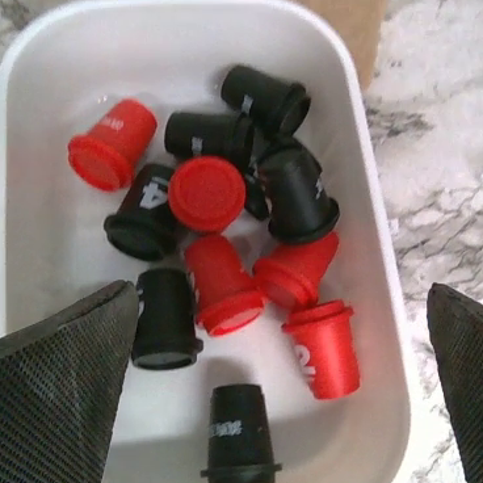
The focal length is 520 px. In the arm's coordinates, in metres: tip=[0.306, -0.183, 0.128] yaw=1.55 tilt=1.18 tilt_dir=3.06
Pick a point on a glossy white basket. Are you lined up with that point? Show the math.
Glossy white basket: pixel (164, 46)
Spot straight below the gripper: (239, 335)
Offset right in the image ≈ -0.045 m
Offset up in the image ≈ 0.145 m
Image right, in the arm's axes = (cos(yaw), sin(yaw)) = (cos(1.55), sin(1.55)) = (0.021, 1.000)
Image up, in the arm's axes = (-sin(yaw), cos(yaw)) = (-1.000, 0.021)
Move = offset right × image right + offset up × image up = -0.045 × (0.021, 1.000) + 0.145 × (-1.000, 0.021) = (-0.146, -0.042) m
Goal = tip + move = (0.306, -0.183) + (-0.146, -0.042) = (0.160, -0.225) m
Length of the move = √((-0.146)² + (-0.042)²) = 0.152 m
Lined up (within 0.02 m)? 0.152 ≥ 0.02, so no
